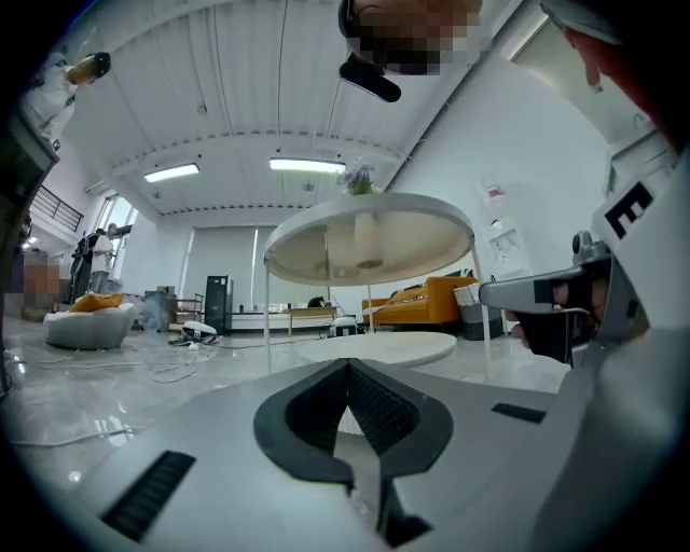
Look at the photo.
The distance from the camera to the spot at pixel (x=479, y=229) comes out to 1.36 m.
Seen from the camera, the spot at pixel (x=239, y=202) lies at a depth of 3.19 m.
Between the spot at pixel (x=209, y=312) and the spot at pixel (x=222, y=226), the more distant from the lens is the spot at pixel (x=222, y=226).
